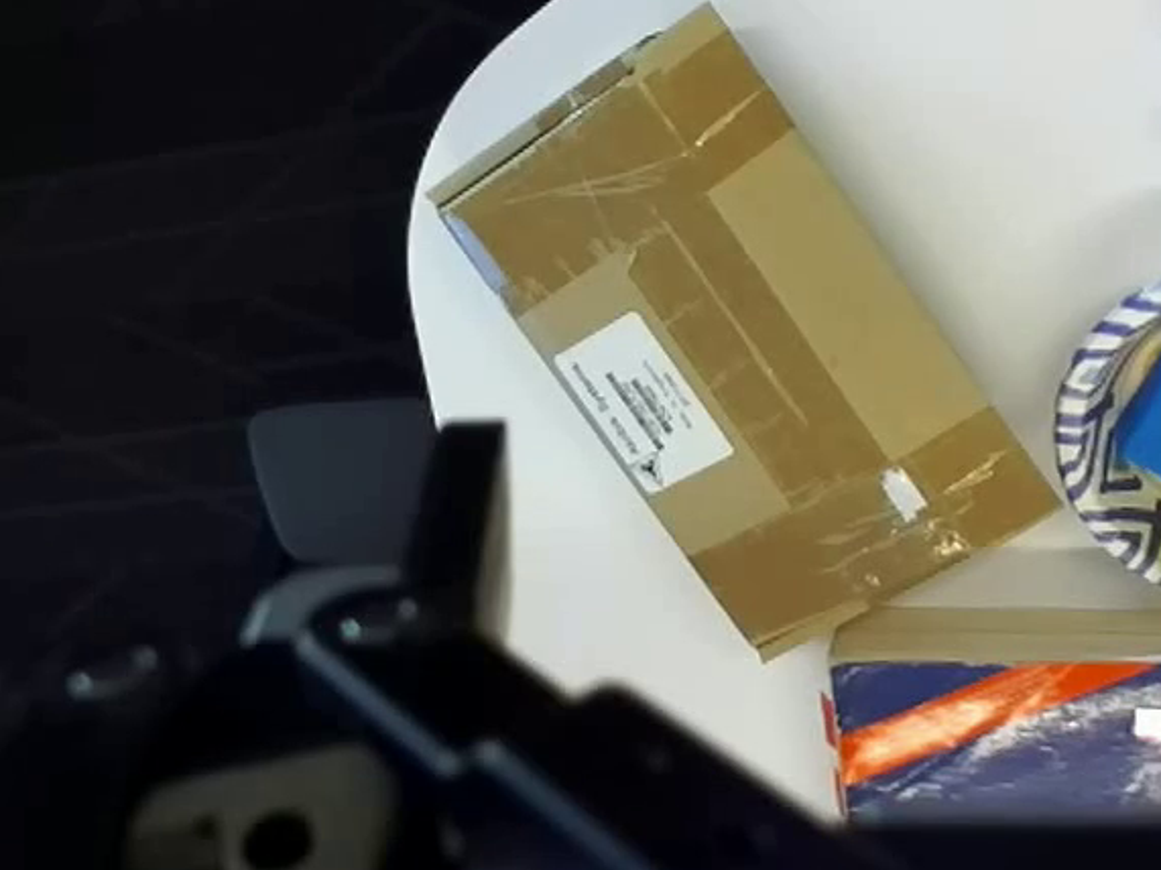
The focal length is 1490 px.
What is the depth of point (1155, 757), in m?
0.653
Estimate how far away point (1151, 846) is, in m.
0.094
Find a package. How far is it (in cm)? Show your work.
Position in the image: (757, 332)
Opposite edges: (566, 95), (911, 585)
Size in pixels = sqrt((911 - 566)^2 + (585 - 95)^2) = 599 px
Actual size: about 25.7 cm
Distance from the camera = focal length * actual size / size in pixels = 1490 * 25.7 / 599 = 63.9 cm
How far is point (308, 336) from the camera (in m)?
1.666
